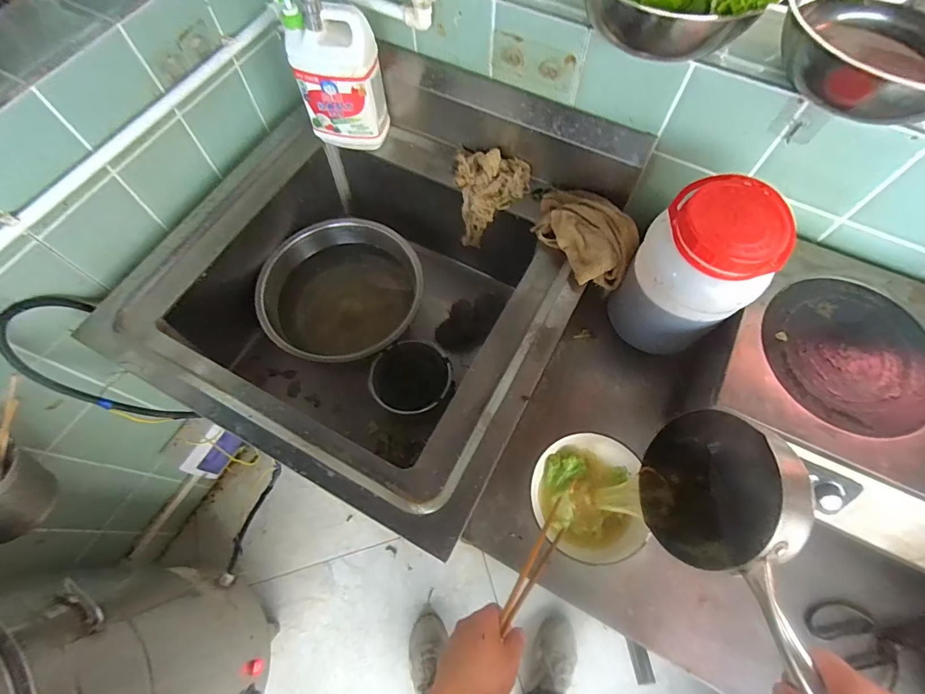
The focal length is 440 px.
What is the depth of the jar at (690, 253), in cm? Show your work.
Opposite edges: (771, 186), (626, 343)
Actual size ≈ 32.0 cm
Size in the image = sqrt((771 - 626)^2 + (343 - 186)^2) = 214 px
Depth = focal length * actual size / size in the image = 440 * 32.0 / 214 = 65.8 cm
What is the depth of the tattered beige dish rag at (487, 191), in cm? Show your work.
Opposite edges: (478, 150), (478, 246)
Actual size ≈ 18.5 cm
Size in the image = 246 - 150 = 96 px
Depth = focal length * actual size / size in the image = 440 * 18.5 / 96 = 84.8 cm
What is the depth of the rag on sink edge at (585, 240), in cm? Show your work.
Opposite edges: (532, 232), (638, 232)
Actual size ≈ 17.7 cm
Size in the image = 638 - 532 = 106 px
Depth = focal length * actual size / size in the image = 440 * 17.7 / 106 = 73.5 cm
